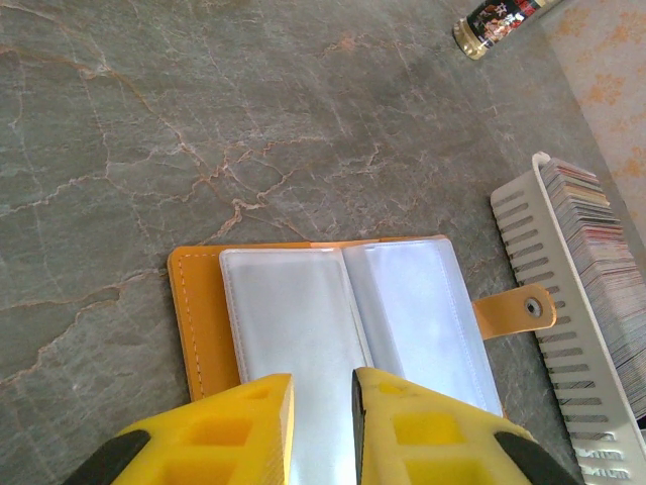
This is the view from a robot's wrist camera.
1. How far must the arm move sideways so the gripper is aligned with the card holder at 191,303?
For the card holder at 191,303: 4.1 centimeters left.
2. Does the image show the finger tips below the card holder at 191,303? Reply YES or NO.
YES.
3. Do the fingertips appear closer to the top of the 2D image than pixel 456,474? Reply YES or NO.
YES.
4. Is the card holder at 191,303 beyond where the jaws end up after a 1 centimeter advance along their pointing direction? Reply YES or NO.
YES
